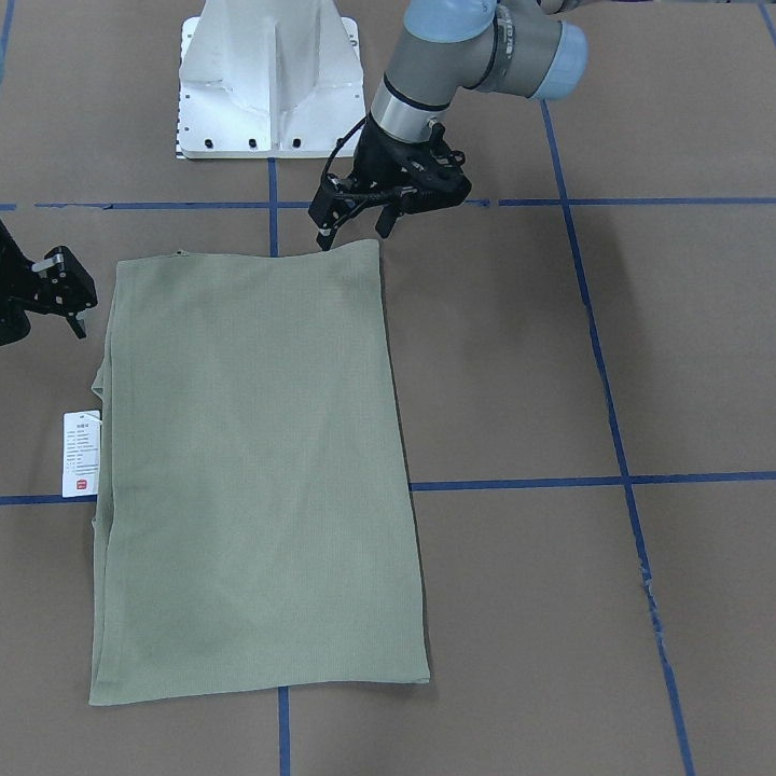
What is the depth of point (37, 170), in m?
1.008
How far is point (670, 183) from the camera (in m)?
1.046
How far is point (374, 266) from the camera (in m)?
0.937
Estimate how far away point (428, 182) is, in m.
0.763
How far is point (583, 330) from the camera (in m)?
0.938
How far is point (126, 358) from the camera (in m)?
0.883
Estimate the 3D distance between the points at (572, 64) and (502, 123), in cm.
33.9
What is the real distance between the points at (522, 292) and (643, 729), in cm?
51.7
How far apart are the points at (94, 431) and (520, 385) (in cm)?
50.5
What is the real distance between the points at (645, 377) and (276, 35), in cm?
62.3
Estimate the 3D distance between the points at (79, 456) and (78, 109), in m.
0.528
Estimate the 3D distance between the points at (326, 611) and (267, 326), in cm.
34.7
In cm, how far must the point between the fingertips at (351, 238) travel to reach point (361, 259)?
2.9
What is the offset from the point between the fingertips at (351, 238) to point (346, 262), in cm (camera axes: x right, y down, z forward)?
-0.7, 2.8, 0.9
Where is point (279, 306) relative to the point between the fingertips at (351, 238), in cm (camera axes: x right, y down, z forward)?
-9.0, 8.6, -0.8
